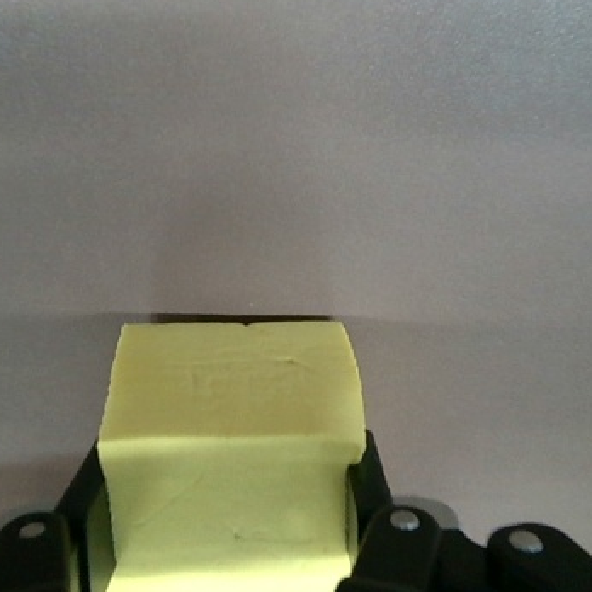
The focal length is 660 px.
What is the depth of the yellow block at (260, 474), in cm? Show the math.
Physical span ≈ 4.8 cm
Opposite edges: (106, 474), (344, 474)
Apparent span = 344 − 106 = 238 px
Depth = focal length × physical span ÷ apparent span = 660 × 4.8 ÷ 238 = 13.3 cm
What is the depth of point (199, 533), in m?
0.135
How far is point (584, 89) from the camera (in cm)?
17.7
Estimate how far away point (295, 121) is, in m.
0.179
